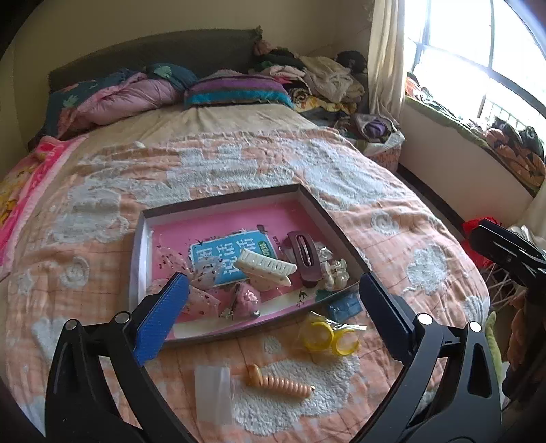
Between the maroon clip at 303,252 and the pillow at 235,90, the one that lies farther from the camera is the pillow.
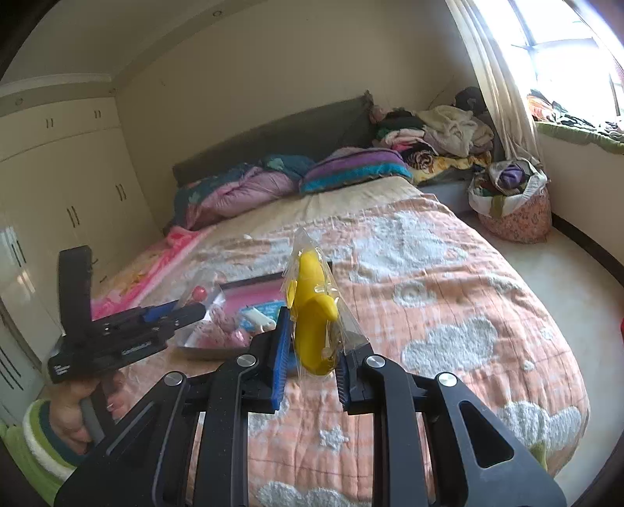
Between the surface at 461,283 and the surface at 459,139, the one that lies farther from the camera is the surface at 459,139.
